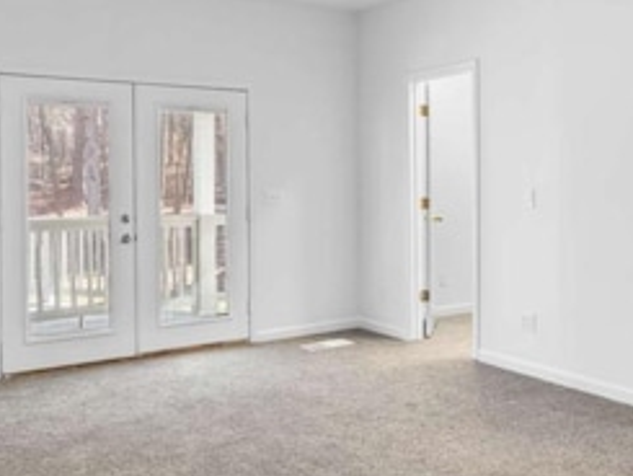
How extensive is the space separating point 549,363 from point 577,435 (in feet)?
3.39

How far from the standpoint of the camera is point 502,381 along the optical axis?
4.99 metres

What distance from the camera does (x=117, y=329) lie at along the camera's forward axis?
5724 mm

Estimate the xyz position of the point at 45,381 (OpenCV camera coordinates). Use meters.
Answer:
(-1.72, 0.90, 5.25)

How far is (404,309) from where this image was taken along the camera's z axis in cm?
636

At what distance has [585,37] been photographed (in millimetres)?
4557

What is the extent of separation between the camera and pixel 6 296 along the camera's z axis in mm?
5314

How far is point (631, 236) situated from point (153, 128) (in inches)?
131

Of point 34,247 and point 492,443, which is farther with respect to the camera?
point 34,247

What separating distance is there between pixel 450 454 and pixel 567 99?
2.26 meters

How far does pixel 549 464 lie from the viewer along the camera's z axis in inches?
141

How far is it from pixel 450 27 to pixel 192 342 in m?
3.00

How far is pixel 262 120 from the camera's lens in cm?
624

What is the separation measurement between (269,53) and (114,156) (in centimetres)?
150

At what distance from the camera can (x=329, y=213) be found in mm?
6646

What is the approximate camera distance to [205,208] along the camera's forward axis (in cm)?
606

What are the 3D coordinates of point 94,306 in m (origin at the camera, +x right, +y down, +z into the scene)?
(-1.52, 0.46, 5.63)

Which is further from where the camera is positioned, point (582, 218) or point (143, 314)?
point (143, 314)

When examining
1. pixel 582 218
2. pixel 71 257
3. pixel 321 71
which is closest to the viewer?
pixel 582 218

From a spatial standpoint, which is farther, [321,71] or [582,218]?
[321,71]

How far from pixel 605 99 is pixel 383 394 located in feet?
7.05

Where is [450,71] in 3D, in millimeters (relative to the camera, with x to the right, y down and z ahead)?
(984, -1214, 5680)

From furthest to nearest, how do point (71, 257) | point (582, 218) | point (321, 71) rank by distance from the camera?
1. point (321, 71)
2. point (71, 257)
3. point (582, 218)
